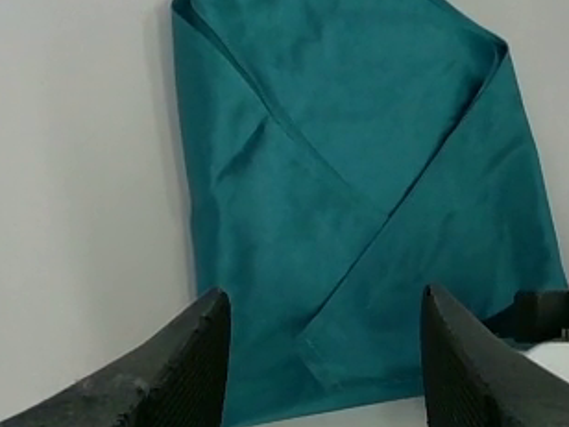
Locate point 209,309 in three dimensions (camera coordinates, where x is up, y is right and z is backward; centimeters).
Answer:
(-1.7, -1.3, -13.3)

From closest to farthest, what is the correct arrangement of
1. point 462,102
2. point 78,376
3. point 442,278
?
1. point 78,376
2. point 442,278
3. point 462,102

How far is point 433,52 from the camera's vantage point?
1.584 ft

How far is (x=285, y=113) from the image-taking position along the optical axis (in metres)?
0.43

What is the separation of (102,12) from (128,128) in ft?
0.23

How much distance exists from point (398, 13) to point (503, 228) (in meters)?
0.16

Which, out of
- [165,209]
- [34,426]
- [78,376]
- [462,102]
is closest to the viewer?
[34,426]

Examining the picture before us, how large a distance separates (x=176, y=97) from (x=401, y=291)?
0.565 feet

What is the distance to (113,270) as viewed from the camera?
14.89 inches

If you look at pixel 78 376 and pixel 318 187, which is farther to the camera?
pixel 318 187

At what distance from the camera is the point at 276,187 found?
0.42m

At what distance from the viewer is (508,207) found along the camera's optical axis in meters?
0.46

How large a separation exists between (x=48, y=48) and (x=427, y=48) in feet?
0.79

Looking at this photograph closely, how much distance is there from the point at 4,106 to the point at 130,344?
0.14 metres

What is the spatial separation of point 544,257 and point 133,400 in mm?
410

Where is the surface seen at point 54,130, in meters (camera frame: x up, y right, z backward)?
(0.044, -0.121, -0.389)

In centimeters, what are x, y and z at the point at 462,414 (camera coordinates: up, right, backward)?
(-2.7, 2.4, -9.7)

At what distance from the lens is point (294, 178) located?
425 mm

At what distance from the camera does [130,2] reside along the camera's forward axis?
1.388ft

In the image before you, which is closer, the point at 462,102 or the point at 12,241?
the point at 12,241

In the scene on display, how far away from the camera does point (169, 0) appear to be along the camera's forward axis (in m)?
0.43

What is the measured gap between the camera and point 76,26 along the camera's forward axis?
40.9cm

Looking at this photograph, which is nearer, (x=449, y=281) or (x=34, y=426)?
(x=34, y=426)
